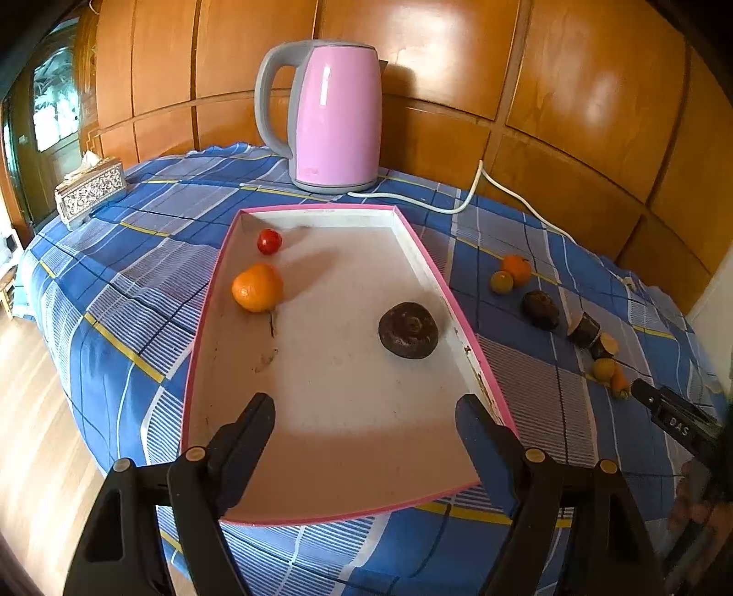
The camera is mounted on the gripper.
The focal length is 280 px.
distance from camera to the pink kettle @ (334, 108)?
=> about 305 mm
Please tell me the depth of the tangerine @ (258, 286) as seen from the camera.
=> about 200 mm
Nearer to camera: the pink-rimmed tray @ (365, 437), or the cherry tomato @ (268, 240)?
=> the pink-rimmed tray
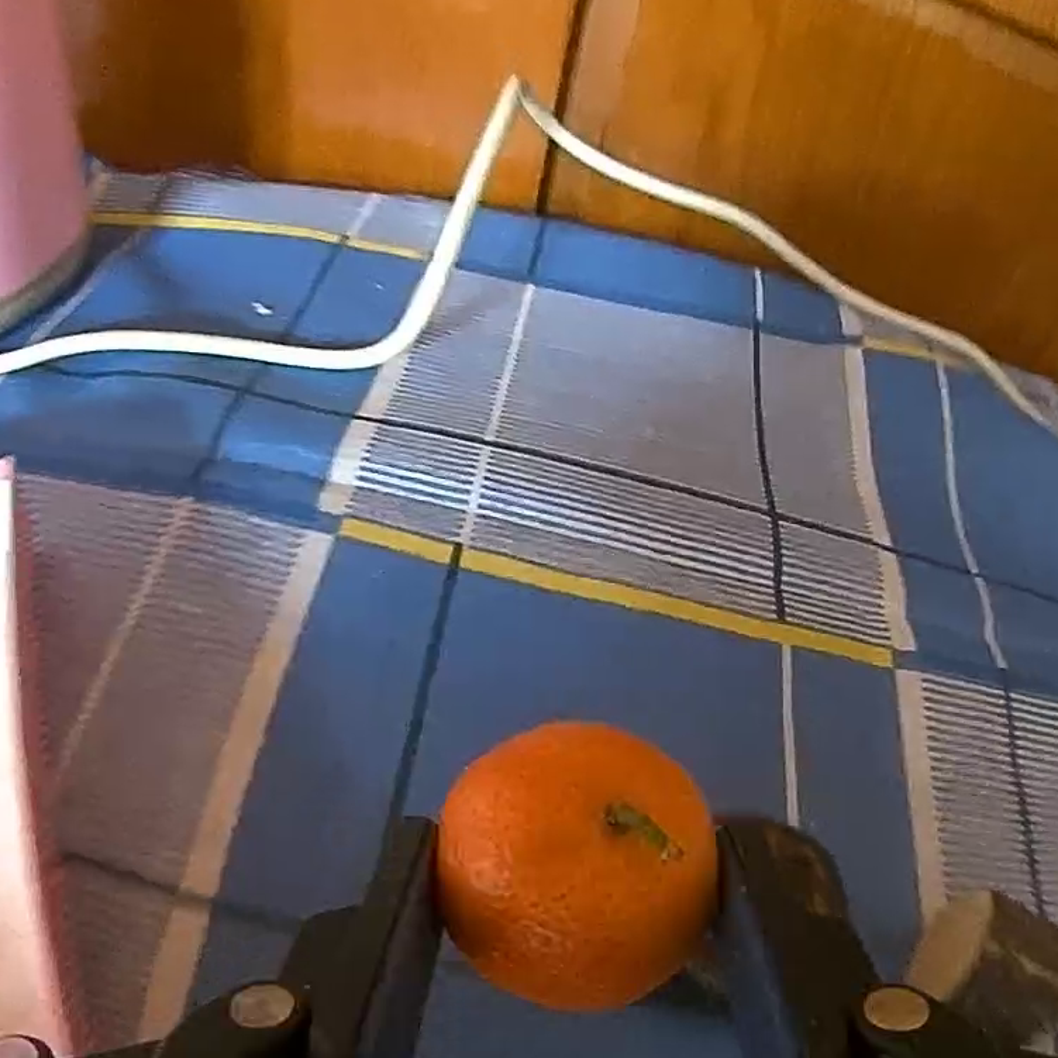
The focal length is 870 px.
distance from camera to the orange @ (576, 836)?
=> about 98 mm
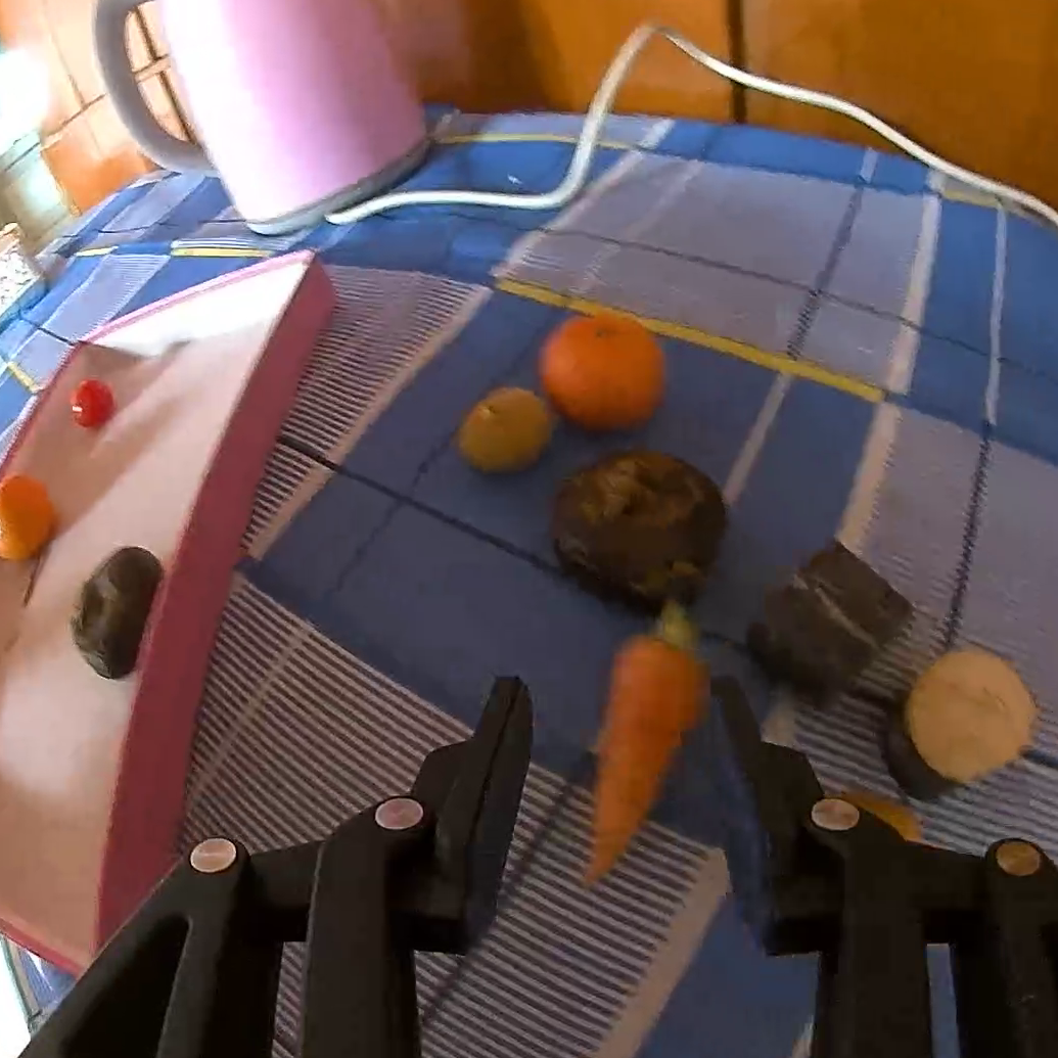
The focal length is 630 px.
distance from camera to the small carrot @ (659, 678)?
=> about 147 mm
